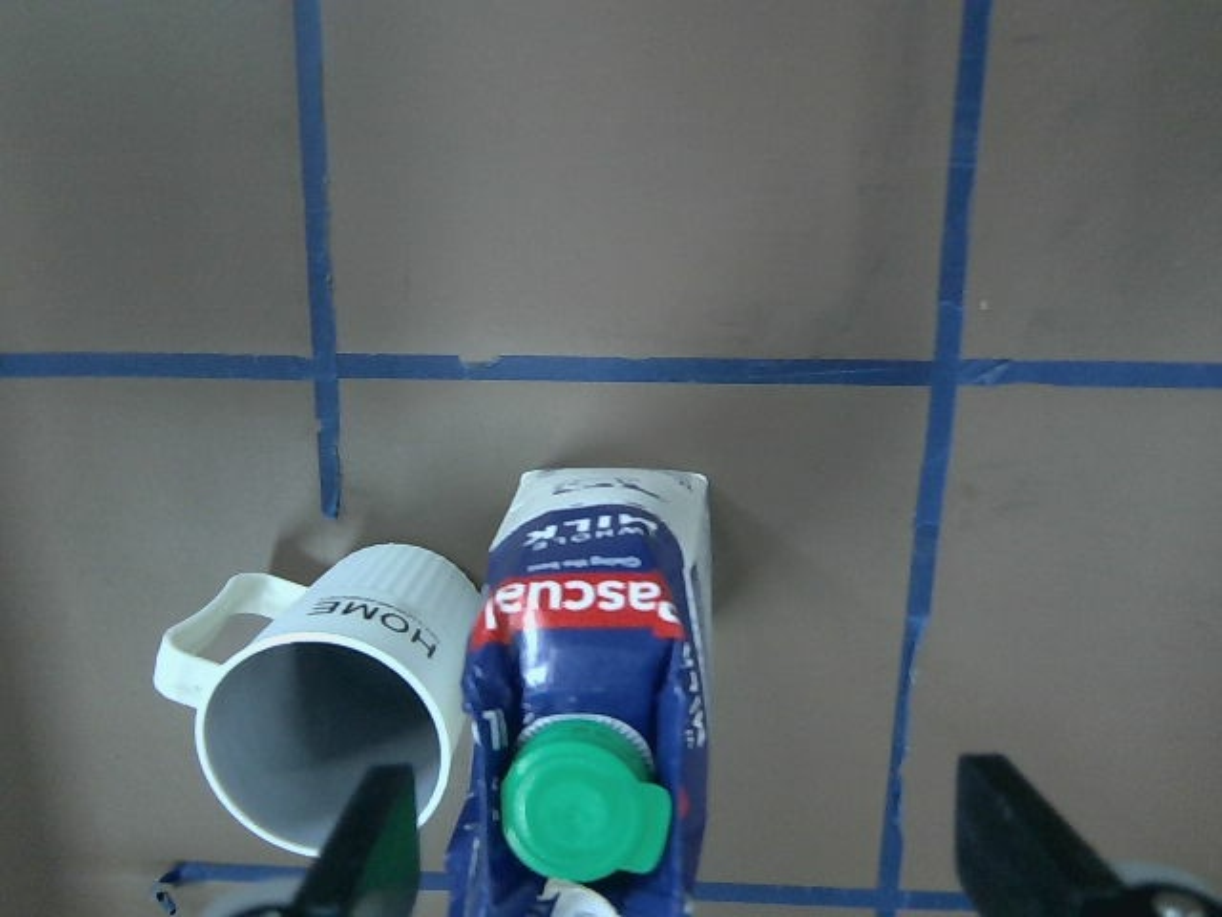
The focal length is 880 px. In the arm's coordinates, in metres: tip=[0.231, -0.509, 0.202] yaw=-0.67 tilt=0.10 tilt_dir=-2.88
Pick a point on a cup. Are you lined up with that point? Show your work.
Cup: at (340, 688)
Spot straight below the gripper: (680, 714)
Offset right in the picture ≈ -0.138 m
Offset up in the picture ≈ -0.070 m (measured in the arm's xy plane; from this camera angle, the point appears above the landing spot)
Picture right, in the arm's axes = (cos(yaw), sin(yaw)) = (cos(-0.67), sin(-0.67)) = (0.784, -0.621)
Picture up, in the arm's axes = (-sin(yaw), cos(yaw)) = (0.621, 0.784)
Move = offset right × picture right + offset up × picture up = -0.138 × (0.784, -0.621) + (-0.070) × (0.621, 0.784) = (-0.152, 0.031) m
Goal = tip + move = (0.231, -0.509) + (-0.152, 0.031) = (0.079, -0.478) m
Length of the move = √((-0.152)² + 0.031²) = 0.155 m
Lined up (within 0.02 m)? 0.155 ≥ 0.02, so no
